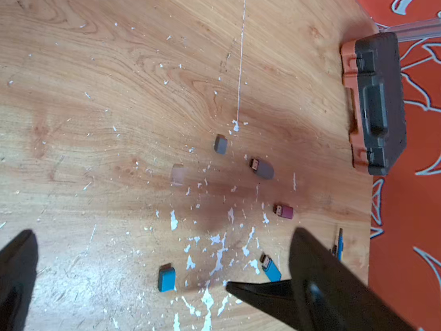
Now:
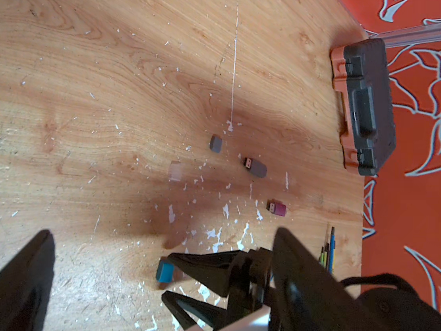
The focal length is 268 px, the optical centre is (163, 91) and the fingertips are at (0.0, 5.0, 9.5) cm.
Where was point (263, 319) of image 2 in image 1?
out of view
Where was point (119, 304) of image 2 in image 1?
[117, 317]
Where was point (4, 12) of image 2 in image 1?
out of view
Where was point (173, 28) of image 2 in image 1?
[175, 21]
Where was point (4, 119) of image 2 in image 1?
out of view
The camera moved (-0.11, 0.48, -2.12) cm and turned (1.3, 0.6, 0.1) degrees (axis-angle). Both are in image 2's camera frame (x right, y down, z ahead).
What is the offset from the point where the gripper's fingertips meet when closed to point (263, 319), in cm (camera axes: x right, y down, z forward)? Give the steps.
Match in image 1: out of view, so can't triangulate
Estimated depth ~ 21.7 cm
Right of the camera ~ 8.1 cm
Down from the camera ~ 17.4 cm
Offset = (right, down, depth) - fingertips = (8.1, 17.4, 21.7) - (0.0, 5.0, 9.5) = (8.1, 12.4, 12.2) cm
Between the fingers? no
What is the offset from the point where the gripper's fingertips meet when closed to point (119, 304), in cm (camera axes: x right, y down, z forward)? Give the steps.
Match in image 1: (117, 317)
Lens distortion: small
Without the rotation = (117, 317) rotated by (-1.3, -0.6, -0.1) degrees = (114, 328)
Disparity in y = 328 - 304 = 24 px
Pixels from centre = 328 - 91 = 237 px
Depth = (focal length * move down - pixels from centre * move ahead) / disparity = (268 * 0.48 - 237 * (-2.12)) / 24 = (128.64 - (-502.44)) / 24 = 631.08 / 24 = 26.3 cm
Right of the camera ~ -4.3 cm
Down from the camera ~ 19.7 cm
Offset = (right, down, depth) - fingertips = (-4.3, 19.7, 26.3) - (0.0, 5.0, 9.5) = (-4.3, 14.7, 16.8) cm
Between the fingers? no
